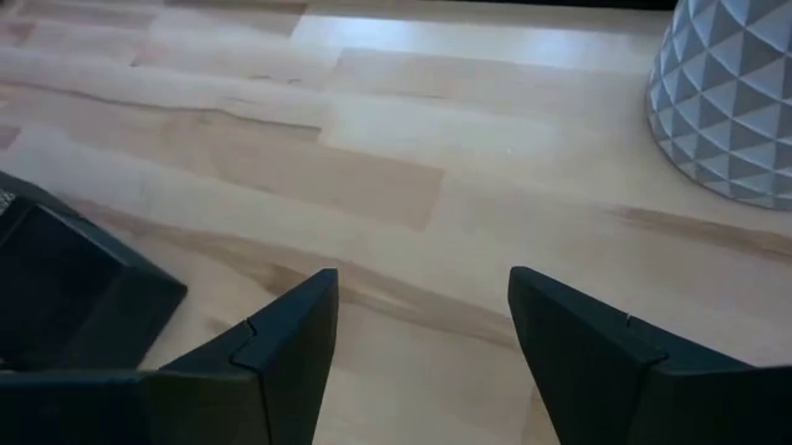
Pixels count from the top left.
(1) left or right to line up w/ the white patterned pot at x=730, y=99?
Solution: Right
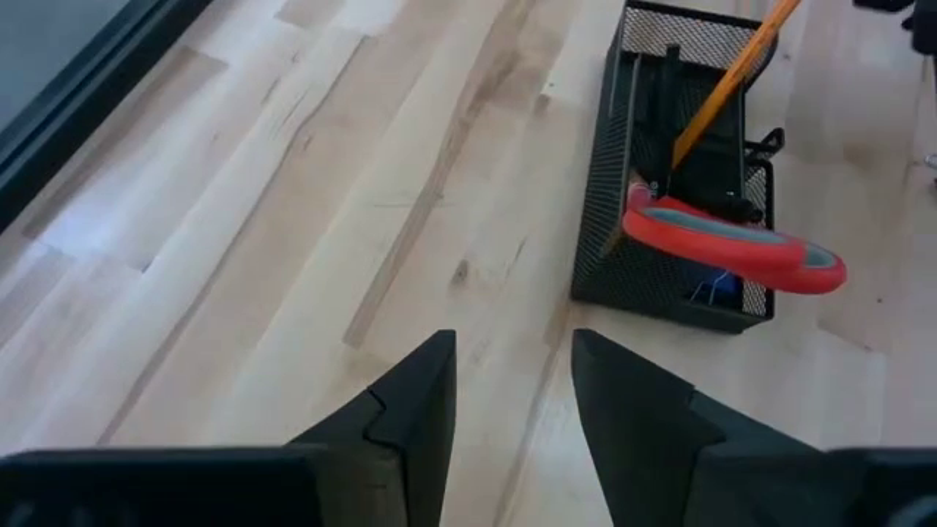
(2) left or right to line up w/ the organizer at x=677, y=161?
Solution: Right
